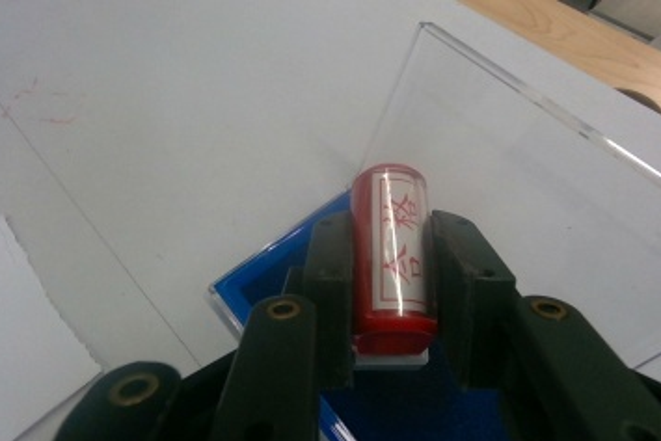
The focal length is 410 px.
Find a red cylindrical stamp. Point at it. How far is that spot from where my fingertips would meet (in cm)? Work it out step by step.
Where the fingertips would meet: pixel (386, 246), depth ≈ 11.2 cm
Red cylindrical stamp: pixel (395, 326), depth ≈ 8.4 cm
Forward = object depth − fingertip depth = 8.4 − 11.2 = -2.8 cm
Right of the fingertips ≈ 0.0 cm
Down from the fingertips ≈ 1.5 cm
Distance = √(forward² + right² + down²) = √((-2.8)² + 0.0² + 1.5²) = 3.2 cm
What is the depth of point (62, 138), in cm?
23.5
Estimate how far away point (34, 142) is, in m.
0.23
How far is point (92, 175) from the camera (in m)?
0.22
